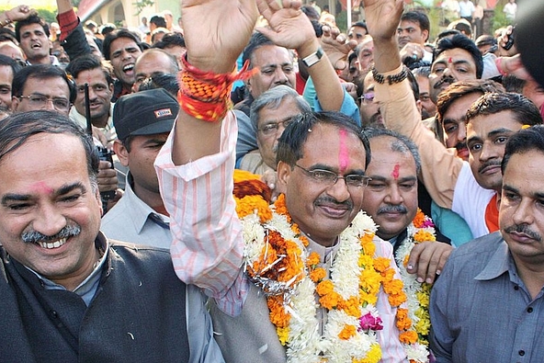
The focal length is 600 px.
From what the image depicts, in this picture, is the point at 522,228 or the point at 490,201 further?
the point at 490,201

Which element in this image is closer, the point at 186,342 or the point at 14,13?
the point at 186,342

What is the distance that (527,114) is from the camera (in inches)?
131

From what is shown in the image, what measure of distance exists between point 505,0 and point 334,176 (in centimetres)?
2194

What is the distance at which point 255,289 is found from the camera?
2.43 m

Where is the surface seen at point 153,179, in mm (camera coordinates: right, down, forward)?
(-596, -9, 3023)

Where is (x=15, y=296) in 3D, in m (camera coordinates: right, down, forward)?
(-0.81, 0.36, 1.89)

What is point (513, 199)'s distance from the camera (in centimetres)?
256

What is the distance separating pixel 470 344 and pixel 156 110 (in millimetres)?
1853

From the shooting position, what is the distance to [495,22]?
749 inches

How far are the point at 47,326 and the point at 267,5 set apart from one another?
1356 mm

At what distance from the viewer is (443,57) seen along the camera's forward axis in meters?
5.31

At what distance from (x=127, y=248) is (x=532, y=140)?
1744 mm

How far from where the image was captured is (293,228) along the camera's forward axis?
8.72 feet

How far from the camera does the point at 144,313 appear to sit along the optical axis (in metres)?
2.01

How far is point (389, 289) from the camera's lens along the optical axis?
2715 mm

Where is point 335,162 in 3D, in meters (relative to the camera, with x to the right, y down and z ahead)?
(0.28, -0.08, 2.61)

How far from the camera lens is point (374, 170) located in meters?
3.13

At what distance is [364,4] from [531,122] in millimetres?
1165

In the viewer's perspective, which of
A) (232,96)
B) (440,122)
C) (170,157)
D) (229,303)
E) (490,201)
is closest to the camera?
(170,157)

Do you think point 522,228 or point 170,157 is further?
point 522,228

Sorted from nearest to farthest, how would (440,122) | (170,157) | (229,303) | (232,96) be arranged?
(170,157) < (229,303) < (440,122) < (232,96)

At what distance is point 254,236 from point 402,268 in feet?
2.98
